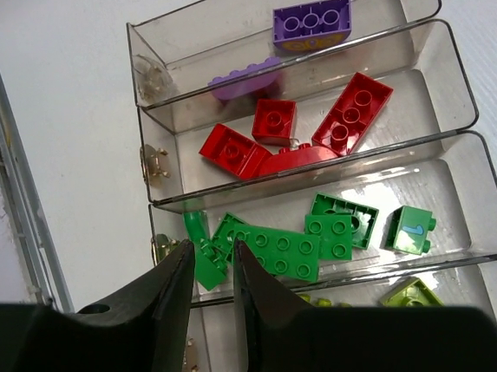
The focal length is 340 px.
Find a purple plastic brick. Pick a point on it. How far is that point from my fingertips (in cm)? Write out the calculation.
Where the fingertips would meet: at (213, 248), depth ≈ 14.9 cm
Purple plastic brick: at (309, 27), depth ≈ 28.2 cm
Ahead = object depth − fingertip depth = 28.2 − 14.9 = 13.3 cm
Right of the fingertips ≈ 7.5 cm
Down from the fingertips ≈ -17.0 cm
Total distance = √(ahead² + right² + down²) = √(13.3² + 7.5² + (-17.0)²) = 22.9 cm
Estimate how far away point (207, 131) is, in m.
0.323
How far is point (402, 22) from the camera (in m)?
0.285
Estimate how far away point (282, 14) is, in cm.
29.2
